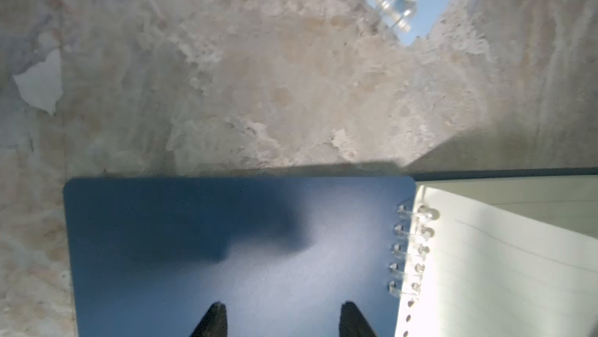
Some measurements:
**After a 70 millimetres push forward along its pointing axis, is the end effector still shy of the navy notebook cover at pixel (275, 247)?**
no

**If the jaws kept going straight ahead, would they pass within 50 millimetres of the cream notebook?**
no

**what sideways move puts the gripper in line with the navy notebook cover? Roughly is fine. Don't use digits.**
left four millimetres

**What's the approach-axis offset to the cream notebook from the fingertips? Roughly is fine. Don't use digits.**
twenty millimetres

